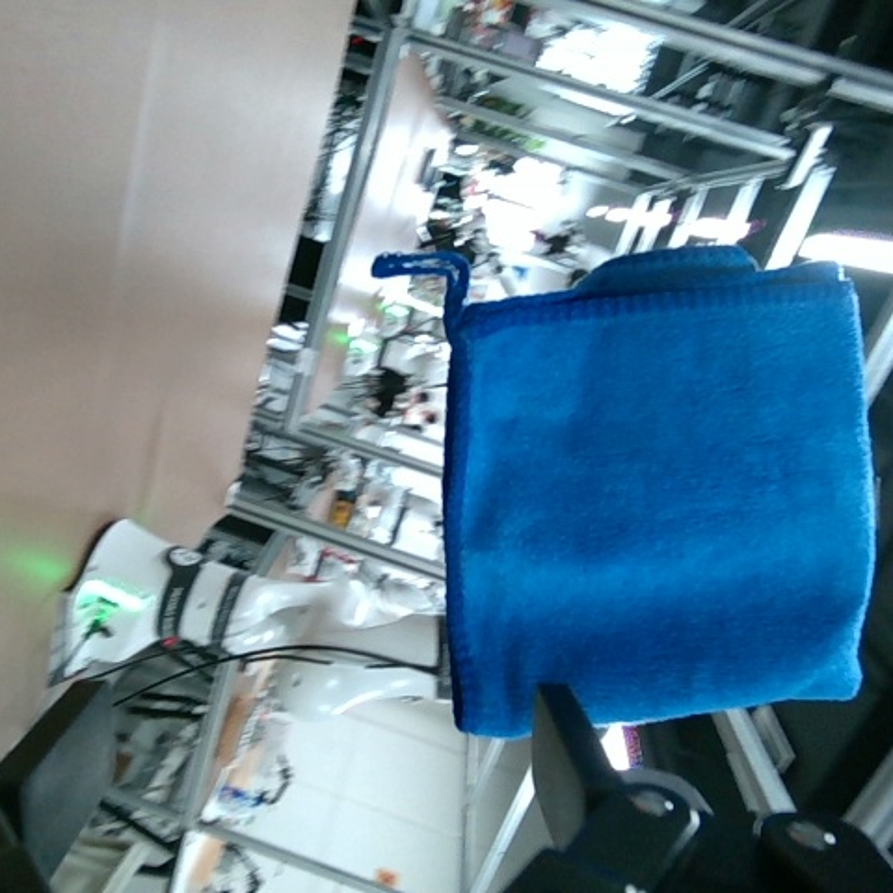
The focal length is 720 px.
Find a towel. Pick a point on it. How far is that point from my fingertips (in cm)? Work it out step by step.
Where the fingertips would meet: pixel (323, 727), depth ≈ 16.4 cm
Towel: pixel (652, 503), depth ≈ 17.1 cm
Ahead = object depth - fingertip depth = 17.1 - 16.4 = 0.7 cm
Right of the fingertips ≈ 7.8 cm
Down from the fingertips ≈ -5.1 cm
Distance = √(ahead² + right² + down²) = √(0.7² + 7.8² + (-5.1)²) = 9.3 cm
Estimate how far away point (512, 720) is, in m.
0.176
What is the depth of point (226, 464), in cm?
155.2
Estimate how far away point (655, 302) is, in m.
0.173
